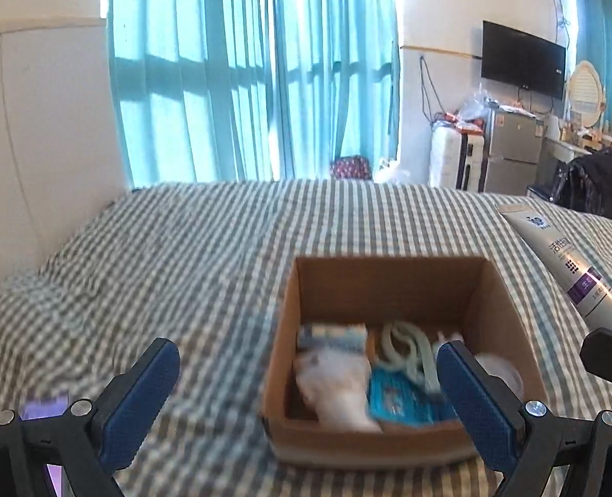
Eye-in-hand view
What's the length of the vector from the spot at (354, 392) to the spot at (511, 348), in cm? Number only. 15.1
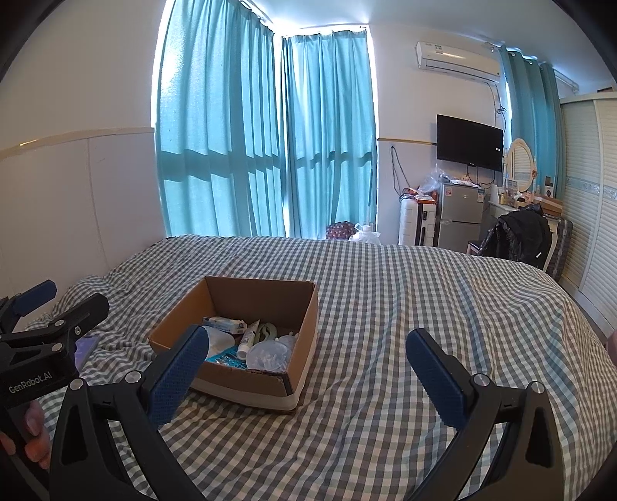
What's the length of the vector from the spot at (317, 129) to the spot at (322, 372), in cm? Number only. 231.5
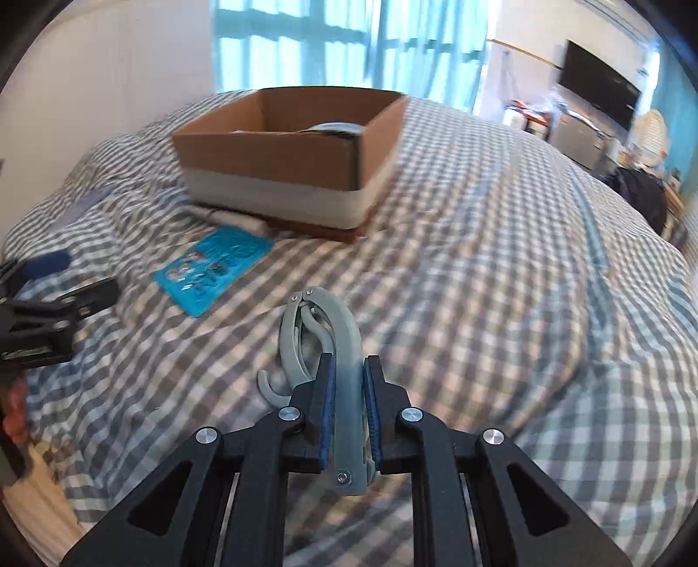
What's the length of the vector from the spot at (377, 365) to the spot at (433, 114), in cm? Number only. 55.8
